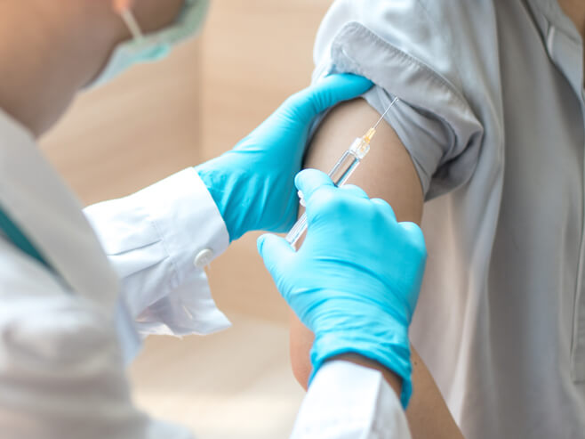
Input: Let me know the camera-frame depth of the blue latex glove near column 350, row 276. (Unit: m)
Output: Roughly 0.846 meters from the viewpoint.
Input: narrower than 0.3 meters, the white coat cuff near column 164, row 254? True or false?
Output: True.
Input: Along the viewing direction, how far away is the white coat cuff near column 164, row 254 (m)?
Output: About 0.959 meters.
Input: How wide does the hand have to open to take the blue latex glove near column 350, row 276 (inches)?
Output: Close to 3.9 inches.
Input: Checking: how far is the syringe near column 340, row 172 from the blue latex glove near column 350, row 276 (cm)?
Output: Best guess: 12.6 centimeters.
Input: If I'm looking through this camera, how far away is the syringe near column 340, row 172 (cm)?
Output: I'd say 94.6 centimeters.
